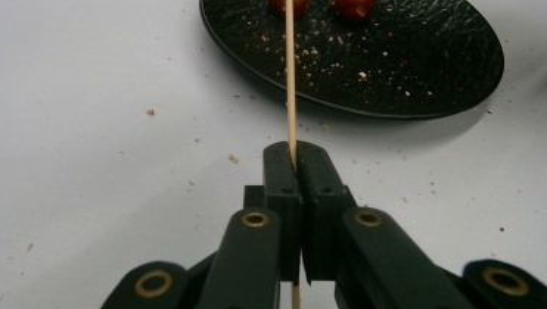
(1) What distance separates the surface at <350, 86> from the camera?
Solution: 190 mm
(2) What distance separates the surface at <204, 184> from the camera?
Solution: 152 mm
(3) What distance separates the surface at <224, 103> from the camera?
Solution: 185 mm
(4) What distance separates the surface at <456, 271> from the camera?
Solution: 143 mm
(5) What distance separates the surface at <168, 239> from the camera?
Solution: 135 mm
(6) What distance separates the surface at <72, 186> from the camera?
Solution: 142 mm
